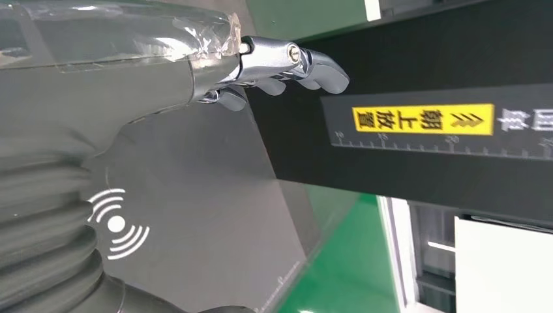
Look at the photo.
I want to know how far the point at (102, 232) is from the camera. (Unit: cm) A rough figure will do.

20 cm

